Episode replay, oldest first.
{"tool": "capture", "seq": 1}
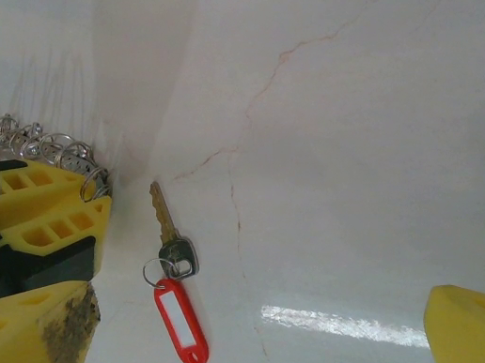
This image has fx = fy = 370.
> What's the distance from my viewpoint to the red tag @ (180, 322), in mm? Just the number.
195
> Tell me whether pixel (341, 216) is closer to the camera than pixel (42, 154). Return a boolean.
True
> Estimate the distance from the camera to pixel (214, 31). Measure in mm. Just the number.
165
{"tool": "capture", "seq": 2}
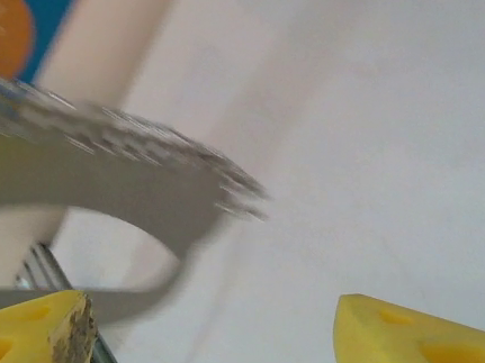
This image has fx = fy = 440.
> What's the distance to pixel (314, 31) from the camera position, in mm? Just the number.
486
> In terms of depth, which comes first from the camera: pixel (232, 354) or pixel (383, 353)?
pixel (383, 353)
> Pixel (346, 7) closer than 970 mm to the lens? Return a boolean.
True
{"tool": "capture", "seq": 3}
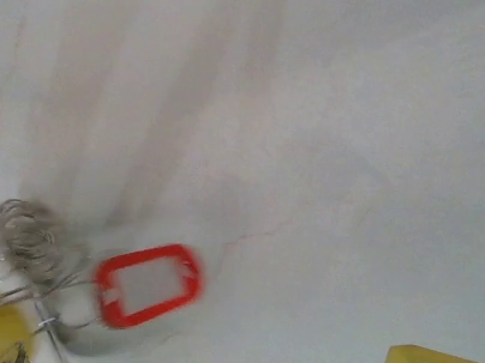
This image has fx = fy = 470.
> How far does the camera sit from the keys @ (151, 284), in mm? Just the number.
211
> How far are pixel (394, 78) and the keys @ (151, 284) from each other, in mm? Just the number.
132
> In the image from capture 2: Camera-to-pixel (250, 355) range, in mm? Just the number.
408
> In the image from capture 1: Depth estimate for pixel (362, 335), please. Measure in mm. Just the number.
140
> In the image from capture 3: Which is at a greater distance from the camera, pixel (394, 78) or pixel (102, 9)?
pixel (102, 9)
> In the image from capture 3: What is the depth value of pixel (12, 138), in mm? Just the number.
256
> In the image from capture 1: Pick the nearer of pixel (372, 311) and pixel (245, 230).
pixel (372, 311)
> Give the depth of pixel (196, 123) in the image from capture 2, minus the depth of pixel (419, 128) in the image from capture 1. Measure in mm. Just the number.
460
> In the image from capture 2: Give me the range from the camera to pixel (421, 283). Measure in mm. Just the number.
330
